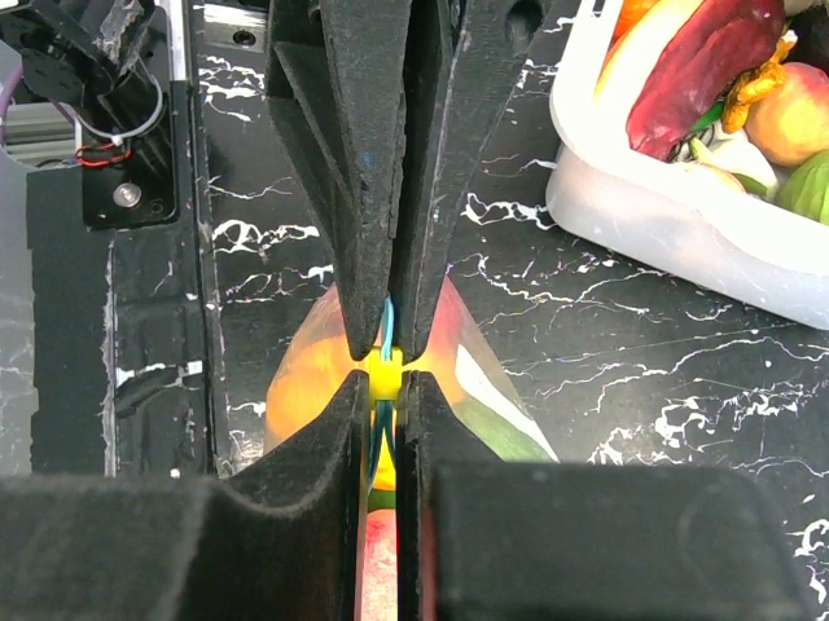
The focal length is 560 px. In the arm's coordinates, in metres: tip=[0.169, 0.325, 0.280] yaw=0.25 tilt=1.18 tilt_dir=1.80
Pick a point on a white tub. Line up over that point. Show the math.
White tub: at (696, 229)
Going straight down, the gripper lands at: (379, 451)
Error right in the picture ≈ 0.196 m
Error up in the picture ≈ 0.128 m
Picture right, in the arm's axes = (cos(yaw), sin(yaw)) = (cos(0.25), sin(0.25)) = (0.969, 0.247)
Picture up, in the arm's axes = (-sin(yaw), cos(yaw)) = (-0.247, 0.969)
Move = error right × picture right + error up × picture up = 0.196 × (0.969, 0.247) + 0.128 × (-0.247, 0.969) = (0.158, 0.172) m
Target = tip + move = (0.169, 0.325) + (0.158, 0.172) = (0.327, 0.497) m
Length of the move = √(0.158² + 0.172²) = 0.234 m
Lined up to begin with (within 0.02 m)? 0.234 ≥ 0.02, so no
